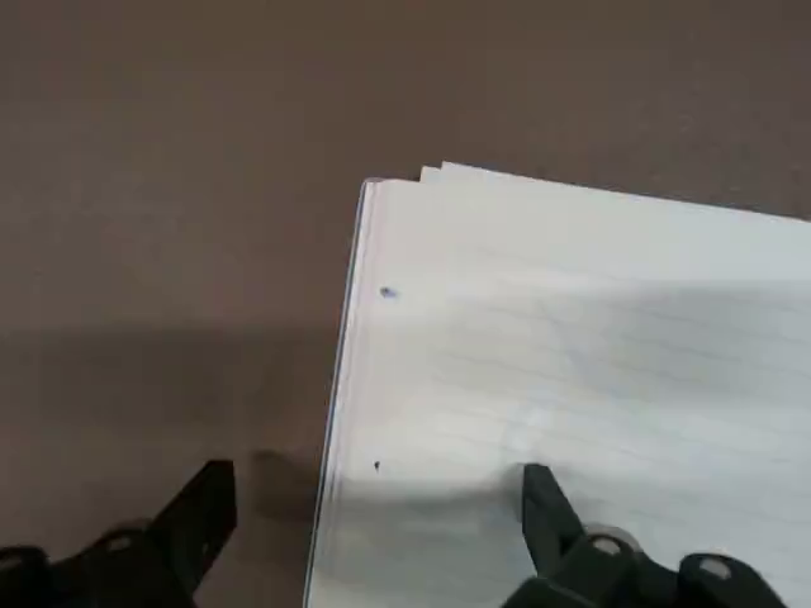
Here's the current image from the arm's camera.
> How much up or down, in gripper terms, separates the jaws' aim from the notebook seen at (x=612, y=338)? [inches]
1.7 inches up
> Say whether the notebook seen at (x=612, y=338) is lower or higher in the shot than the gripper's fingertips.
higher
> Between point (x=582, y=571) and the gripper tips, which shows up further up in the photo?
the gripper tips
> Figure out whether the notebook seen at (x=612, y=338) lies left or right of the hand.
right
